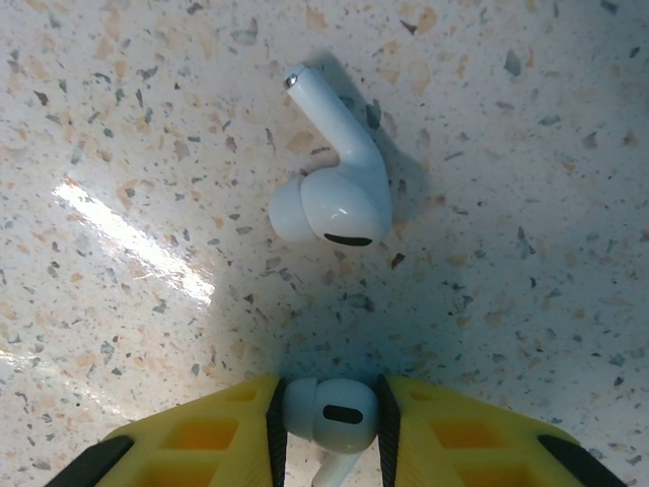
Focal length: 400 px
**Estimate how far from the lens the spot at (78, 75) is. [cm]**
7.4 centimetres

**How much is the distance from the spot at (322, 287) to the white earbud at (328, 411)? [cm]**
2.6 centimetres

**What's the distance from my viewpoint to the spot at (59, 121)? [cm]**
7.7 centimetres

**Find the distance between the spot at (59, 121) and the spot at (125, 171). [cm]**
1.5 centimetres

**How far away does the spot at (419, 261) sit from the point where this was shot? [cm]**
8.3 centimetres

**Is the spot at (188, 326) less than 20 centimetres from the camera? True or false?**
true

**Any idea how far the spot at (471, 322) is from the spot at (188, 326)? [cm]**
6.3 centimetres

